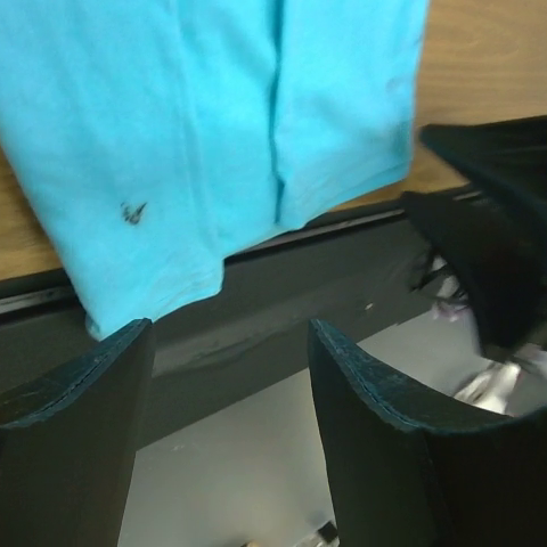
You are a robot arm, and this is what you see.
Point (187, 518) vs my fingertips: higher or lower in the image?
Lower

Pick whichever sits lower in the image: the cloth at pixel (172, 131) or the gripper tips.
The gripper tips

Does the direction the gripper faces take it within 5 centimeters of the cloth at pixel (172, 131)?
Yes

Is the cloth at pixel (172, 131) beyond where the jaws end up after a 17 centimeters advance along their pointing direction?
No

